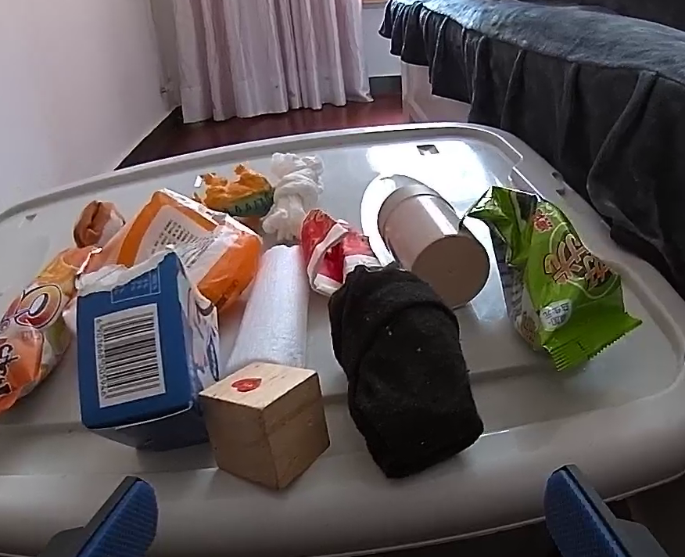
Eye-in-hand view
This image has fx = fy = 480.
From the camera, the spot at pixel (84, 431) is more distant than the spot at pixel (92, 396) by 5 centimeters.
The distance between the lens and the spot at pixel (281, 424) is 17 centimeters.
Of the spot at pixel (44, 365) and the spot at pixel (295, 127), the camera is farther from the spot at pixel (295, 127).
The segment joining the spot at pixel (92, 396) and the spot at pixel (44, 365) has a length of 9 centimeters.
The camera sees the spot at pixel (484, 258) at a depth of 25 centimeters.
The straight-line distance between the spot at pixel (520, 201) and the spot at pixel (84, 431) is 26 centimeters.
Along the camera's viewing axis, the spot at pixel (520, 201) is 24 centimeters out.
